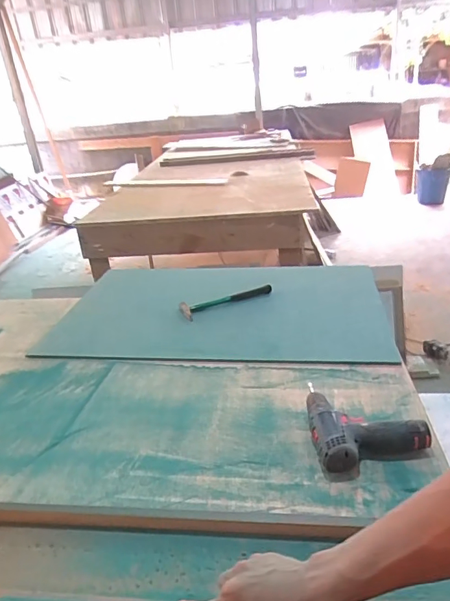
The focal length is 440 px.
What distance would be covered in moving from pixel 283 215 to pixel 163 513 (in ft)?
5.277

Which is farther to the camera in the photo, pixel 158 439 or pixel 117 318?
pixel 117 318

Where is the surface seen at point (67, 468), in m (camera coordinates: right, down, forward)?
(-0.274, 0.293, 0.770)

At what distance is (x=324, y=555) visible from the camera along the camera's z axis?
436mm

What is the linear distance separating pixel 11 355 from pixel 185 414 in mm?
522

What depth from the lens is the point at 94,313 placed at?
1.190m

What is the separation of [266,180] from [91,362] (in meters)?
1.796

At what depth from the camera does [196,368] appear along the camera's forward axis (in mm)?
999

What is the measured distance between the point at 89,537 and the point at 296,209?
5.521 ft

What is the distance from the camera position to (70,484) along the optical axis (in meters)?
0.737

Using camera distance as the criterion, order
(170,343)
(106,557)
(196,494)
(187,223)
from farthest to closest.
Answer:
(187,223) > (170,343) > (196,494) > (106,557)

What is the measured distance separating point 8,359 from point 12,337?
0.112 metres

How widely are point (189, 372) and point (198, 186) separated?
72.00 inches

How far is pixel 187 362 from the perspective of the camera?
3.336ft

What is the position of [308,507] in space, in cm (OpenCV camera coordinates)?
(12.6, 31.1, 66.1)

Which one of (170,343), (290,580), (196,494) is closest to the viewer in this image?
(290,580)

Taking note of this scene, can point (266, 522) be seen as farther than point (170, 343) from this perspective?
No

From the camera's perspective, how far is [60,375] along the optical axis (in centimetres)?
102.1

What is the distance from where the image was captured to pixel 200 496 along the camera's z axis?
2.274 ft

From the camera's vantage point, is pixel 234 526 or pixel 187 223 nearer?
pixel 234 526

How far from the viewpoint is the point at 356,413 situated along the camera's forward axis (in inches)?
31.88

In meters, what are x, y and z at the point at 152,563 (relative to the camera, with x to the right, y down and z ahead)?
(-0.097, 0.351, 0.590)

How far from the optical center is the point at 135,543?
617 mm
